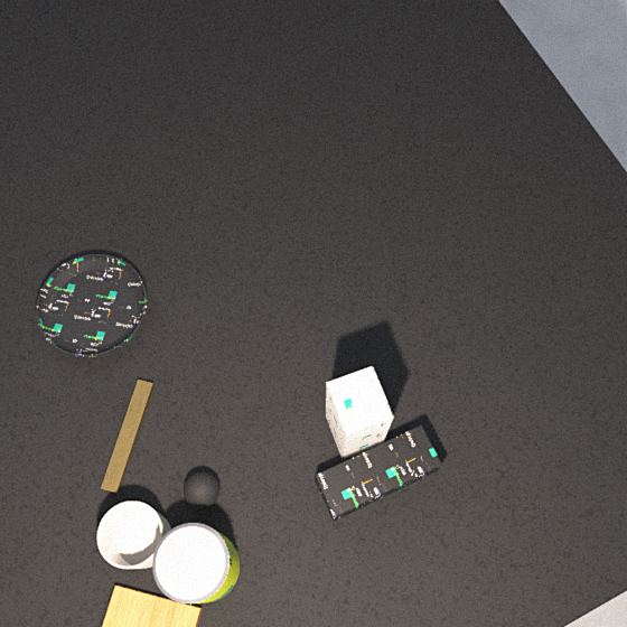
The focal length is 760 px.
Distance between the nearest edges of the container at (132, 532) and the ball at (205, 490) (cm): 3.0
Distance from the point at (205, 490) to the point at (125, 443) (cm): 11.7
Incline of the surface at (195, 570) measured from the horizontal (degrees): 0
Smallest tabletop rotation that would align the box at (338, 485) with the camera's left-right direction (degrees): 25
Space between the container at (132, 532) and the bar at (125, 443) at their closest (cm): 2.9
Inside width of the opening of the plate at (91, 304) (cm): 12.9
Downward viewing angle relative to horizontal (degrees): 70
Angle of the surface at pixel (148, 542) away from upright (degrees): 90
